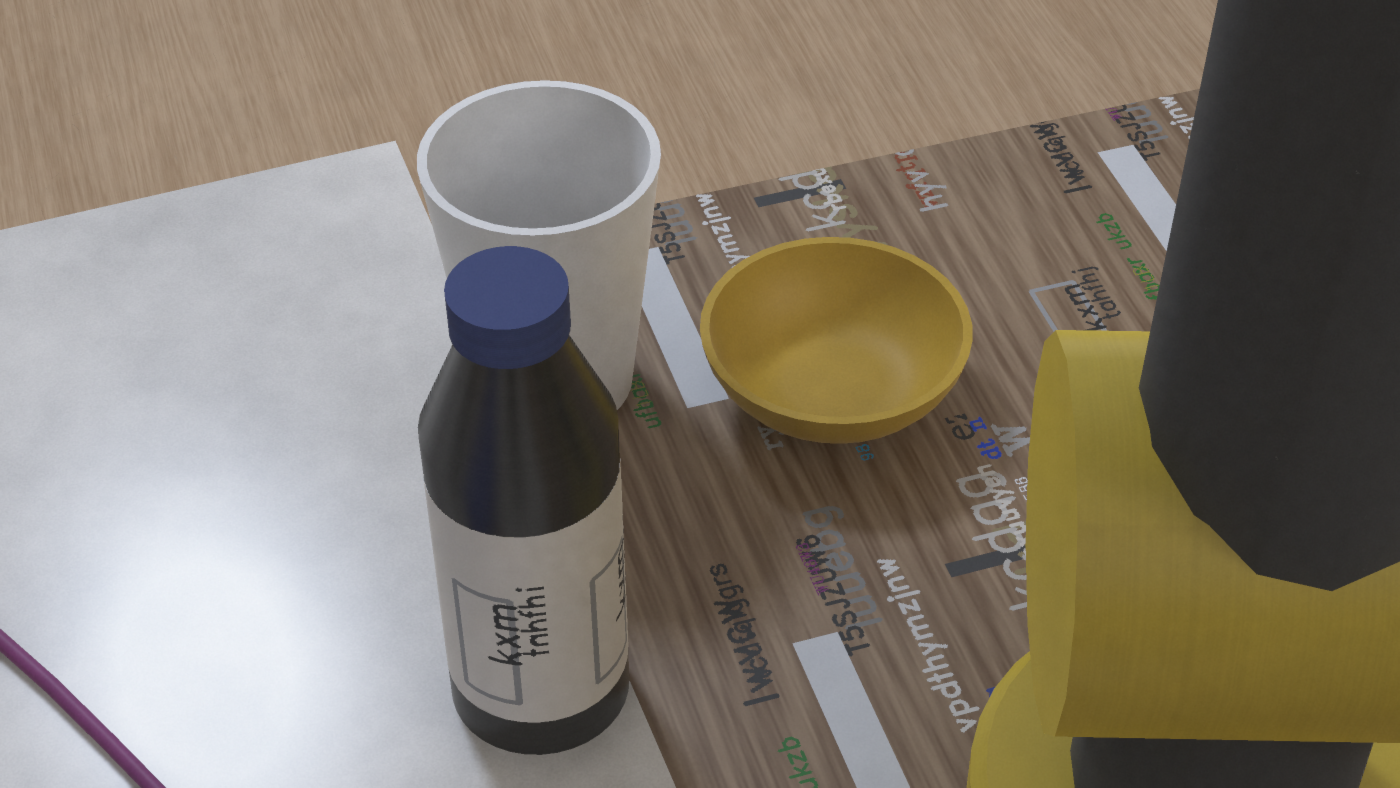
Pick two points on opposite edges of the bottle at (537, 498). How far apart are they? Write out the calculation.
Physical size: about 5.0 cm
Opposite edges: (428, 511), (621, 488)
Apparent size = sqrt((621 - 428)^2 + (511 - 488)^2) = 194 px
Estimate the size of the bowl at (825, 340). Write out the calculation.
Physical size: about 8.5 cm
Opposite edges: (702, 340), (972, 340)
Apparent size = 972 - 702 = 270 px
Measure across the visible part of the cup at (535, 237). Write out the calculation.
Physical size: about 6.5 cm
Opposite edges: (432, 225), (647, 252)
Apparent size = sqrt((647 - 432)^2 + (252 - 225)^2) = 217 px
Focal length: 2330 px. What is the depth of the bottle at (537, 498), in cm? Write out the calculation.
Depth = focal length * physical size / apparent size = 2330 * 5.0 / 194 = 60.1 cm
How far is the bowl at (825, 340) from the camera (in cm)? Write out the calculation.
Depth = focal length * physical size / apparent size = 2330 * 8.5 / 270 = 73.4 cm
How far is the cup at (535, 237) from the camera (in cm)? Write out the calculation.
Depth = focal length * physical size / apparent size = 2330 * 6.5 / 217 = 69.8 cm
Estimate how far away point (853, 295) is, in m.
0.773
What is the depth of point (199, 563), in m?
0.704
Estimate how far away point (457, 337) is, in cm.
56.2
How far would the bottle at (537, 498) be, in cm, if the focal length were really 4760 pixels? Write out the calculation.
Depth = focal length * physical size / apparent size = 4760 * 5.0 / 194 = 122.7 cm
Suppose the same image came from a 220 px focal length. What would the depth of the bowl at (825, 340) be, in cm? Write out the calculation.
Depth = focal length * physical size / apparent size = 220 * 8.5 / 270 = 6.9 cm
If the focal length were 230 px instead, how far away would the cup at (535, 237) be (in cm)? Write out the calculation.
Depth = focal length * physical size / apparent size = 230 * 6.5 / 217 = 6.9 cm
